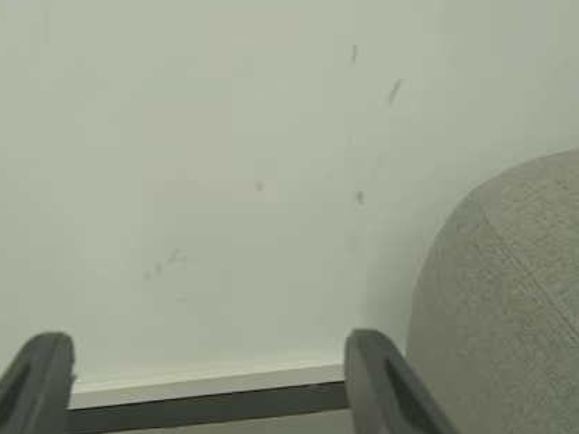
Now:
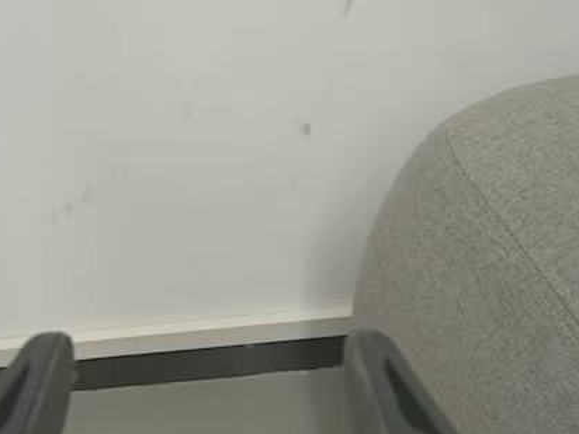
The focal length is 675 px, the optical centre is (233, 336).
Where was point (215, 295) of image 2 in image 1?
[281, 341]
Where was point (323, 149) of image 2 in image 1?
[374, 214]
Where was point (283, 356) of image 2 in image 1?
[341, 394]
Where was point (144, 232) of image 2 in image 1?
[221, 287]
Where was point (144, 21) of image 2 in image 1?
[225, 117]
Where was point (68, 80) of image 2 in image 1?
[162, 165]
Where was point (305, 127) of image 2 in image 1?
[358, 196]
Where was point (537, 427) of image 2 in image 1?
[551, 415]
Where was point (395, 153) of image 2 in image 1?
[435, 215]
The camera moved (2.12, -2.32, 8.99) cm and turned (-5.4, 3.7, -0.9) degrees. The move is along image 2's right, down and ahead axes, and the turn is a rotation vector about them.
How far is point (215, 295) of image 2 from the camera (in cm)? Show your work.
In image 1: (281, 341)
Lens distortion: small
With the camera's turn undone = (281, 341) rotated by (5.4, -3.7, 0.9) degrees = (238, 278)
Parallax in x = 238 - 215 = 23 px
Pixels from centre = 238 - 233 = 5 px
Depth = (focal length * move right - pixels from centre * move ahead) / parallax = (675 * 2.12 - 5 * 8.99) / 23 = (1431 - 44.95) / 23 = 1386.05 / 23 = 60.3 cm
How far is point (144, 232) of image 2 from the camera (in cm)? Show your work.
In image 1: (221, 287)
Lens distortion: small
With the camera's turn undone = (221, 287) rotated by (5.4, -3.7, 0.9) degrees = (178, 222)
Parallax in x = 178 - 144 = 34 px
Pixels from centre = 178 - 233 = -55 px
Depth = (focal length * move right - pixels from centre * move ahead) / parallax = (675 * 2.12 - (-55) * 8.99) / 34 = (1431 - (-494.45)) / 34 = 1925.45 / 34 = 56.6 cm
